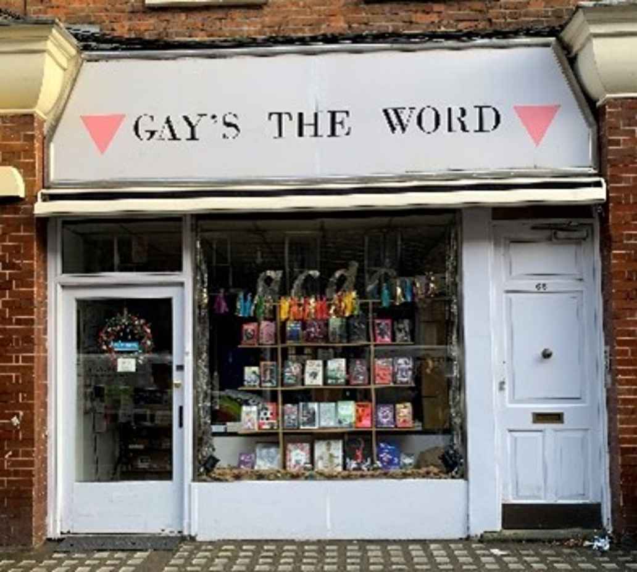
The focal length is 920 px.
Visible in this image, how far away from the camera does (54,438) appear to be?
780cm

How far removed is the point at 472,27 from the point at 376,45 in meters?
0.91

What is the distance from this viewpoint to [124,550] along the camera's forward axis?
7.42 m

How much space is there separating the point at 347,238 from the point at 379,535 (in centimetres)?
254

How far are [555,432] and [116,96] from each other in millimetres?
4623

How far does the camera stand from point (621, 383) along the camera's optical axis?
289 inches

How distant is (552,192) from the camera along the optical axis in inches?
290

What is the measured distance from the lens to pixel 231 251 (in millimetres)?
8094

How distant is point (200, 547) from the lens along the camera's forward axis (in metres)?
7.43

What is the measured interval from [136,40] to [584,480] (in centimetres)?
527

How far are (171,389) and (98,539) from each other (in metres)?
1.36

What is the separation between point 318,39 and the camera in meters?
7.78

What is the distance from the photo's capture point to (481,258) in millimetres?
7781

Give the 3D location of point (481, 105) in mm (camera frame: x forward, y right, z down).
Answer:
(7605, 1347, -1489)

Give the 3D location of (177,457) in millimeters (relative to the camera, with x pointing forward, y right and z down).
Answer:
(7785, -1191, 1446)

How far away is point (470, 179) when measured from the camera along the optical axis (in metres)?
7.52

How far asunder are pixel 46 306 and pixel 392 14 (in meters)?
3.89

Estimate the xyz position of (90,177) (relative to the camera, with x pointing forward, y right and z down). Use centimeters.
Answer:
(766, -189, -90)
